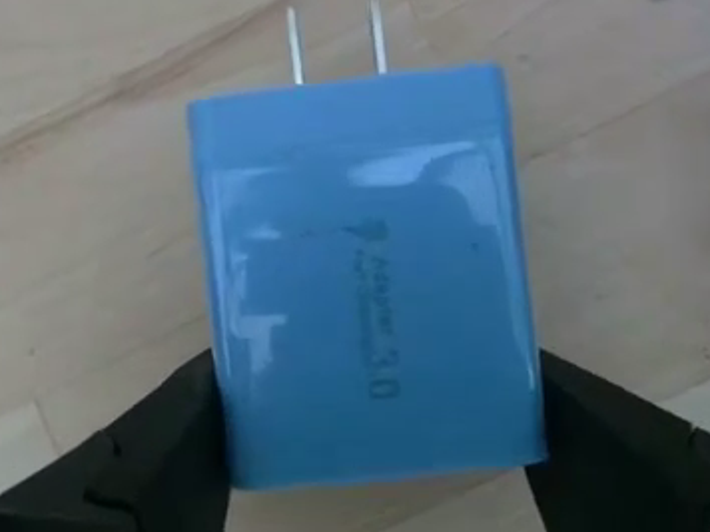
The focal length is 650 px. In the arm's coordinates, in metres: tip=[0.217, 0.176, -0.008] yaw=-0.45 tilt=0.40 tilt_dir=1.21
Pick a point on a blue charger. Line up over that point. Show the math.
Blue charger: pixel (363, 271)
Spot straight below the gripper: (370, 370)
Error right in the image ≈ -0.002 m
Error up in the image ≈ 0.016 m
Image right, in the arm's axes = (cos(yaw), sin(yaw)) = (cos(-0.45), sin(-0.45)) = (0.900, -0.435)
Image up, in the arm's axes = (-sin(yaw), cos(yaw)) = (0.435, 0.900)
Move = error right * image right + error up * image up = -0.002 * (0.900, -0.435) + 0.016 * (0.435, 0.900) = (0.005, 0.015) m
Target = tip + move = (0.217, 0.176) + (0.005, 0.015) = (0.222, 0.191) m
Length of the move = sqrt(0.005^2 + 0.015^2) = 0.016 m
Lined up to begin with (within 0.02 m)? 0.016 < 0.02, so yes
